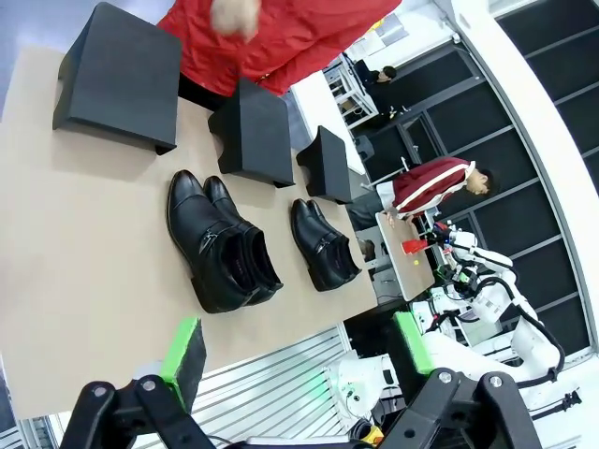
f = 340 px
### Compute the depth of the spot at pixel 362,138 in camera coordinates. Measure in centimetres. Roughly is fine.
The camera is 433 cm from the spot at pixel 362,138.

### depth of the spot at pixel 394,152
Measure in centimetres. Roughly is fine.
The camera is 467 cm from the spot at pixel 394,152.

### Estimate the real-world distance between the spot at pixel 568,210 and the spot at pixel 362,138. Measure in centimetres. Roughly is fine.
That's roughly 280 cm.

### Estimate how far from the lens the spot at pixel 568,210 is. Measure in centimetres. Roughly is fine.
Estimated at 307 cm.

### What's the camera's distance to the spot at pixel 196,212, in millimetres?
562 mm.

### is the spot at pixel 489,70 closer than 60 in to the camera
no

